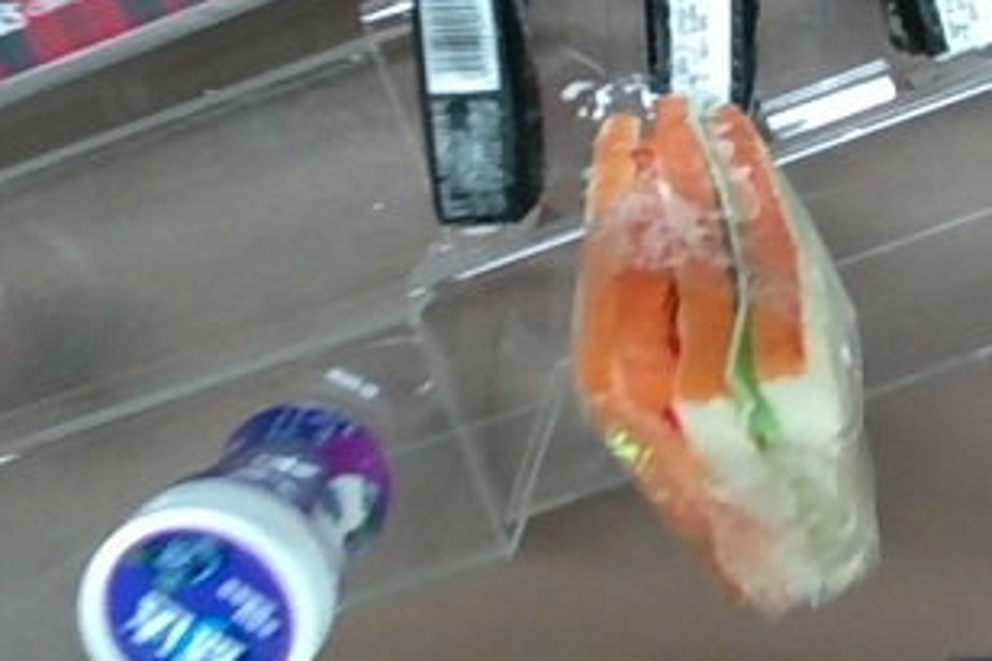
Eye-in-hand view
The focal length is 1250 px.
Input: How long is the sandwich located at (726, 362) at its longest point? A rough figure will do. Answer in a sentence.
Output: A ruler laid along the sandwich located at (726, 362) would read about 13 centimeters.
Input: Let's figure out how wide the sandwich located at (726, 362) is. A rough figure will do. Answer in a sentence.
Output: The sandwich located at (726, 362) is roughly 6 centimeters across.
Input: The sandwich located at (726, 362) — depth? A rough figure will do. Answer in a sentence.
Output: In camera coordinates, the sandwich located at (726, 362) has a depth of 25 centimeters.
